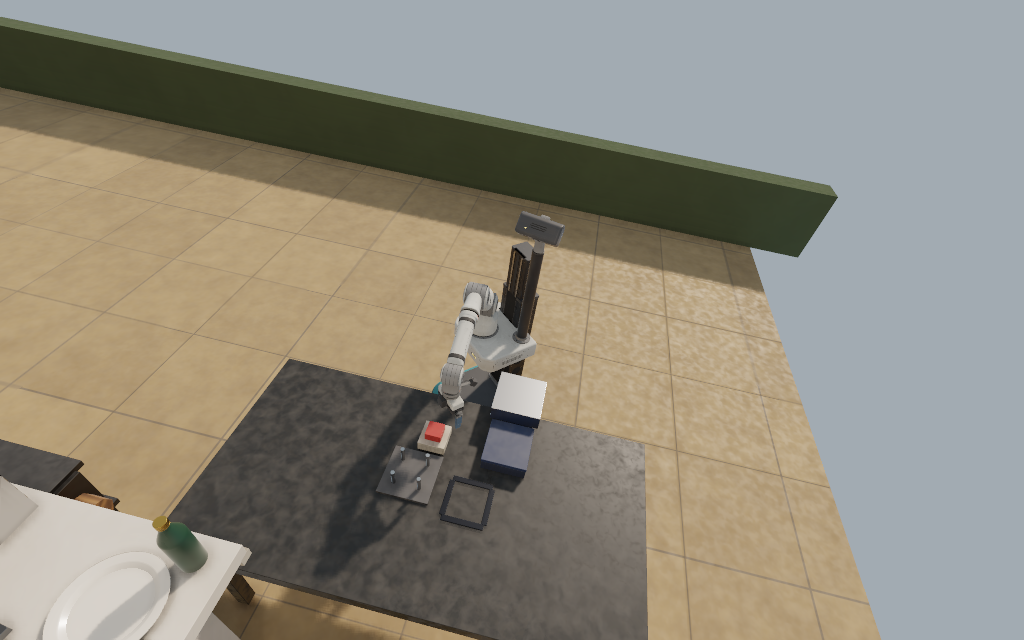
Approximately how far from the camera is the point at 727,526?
259.4 cm

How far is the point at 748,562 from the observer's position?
2.462 metres

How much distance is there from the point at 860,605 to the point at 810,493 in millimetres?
601

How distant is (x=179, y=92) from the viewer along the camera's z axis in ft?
16.358

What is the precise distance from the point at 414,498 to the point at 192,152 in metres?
4.949

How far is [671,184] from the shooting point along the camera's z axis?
460.0 cm

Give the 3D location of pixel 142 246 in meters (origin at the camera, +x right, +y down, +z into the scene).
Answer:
(-2.928, -0.582, 3.685)

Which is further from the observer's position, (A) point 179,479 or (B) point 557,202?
(B) point 557,202

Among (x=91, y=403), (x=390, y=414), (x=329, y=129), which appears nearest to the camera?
(x=390, y=414)

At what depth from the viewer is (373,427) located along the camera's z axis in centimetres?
192.9

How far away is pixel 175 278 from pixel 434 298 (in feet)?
6.284

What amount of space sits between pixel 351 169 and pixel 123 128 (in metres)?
2.524

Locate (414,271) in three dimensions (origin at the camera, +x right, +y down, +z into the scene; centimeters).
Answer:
(-81.5, -40.5, 388.5)

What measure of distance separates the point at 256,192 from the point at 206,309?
5.468 ft

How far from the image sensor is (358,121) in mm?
4806

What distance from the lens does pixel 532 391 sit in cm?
202.6

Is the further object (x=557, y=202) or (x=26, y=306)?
(x=557, y=202)

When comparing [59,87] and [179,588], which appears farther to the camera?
[59,87]

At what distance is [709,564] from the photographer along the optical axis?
2.429 meters

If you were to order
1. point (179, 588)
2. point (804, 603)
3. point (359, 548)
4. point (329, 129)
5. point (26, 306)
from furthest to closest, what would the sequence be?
point (329, 129)
point (26, 306)
point (804, 603)
point (359, 548)
point (179, 588)

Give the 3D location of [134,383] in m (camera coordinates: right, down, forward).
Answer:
(-2.257, 0.380, 2.781)

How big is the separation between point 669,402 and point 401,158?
3691mm

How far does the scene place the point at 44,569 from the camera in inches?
50.27
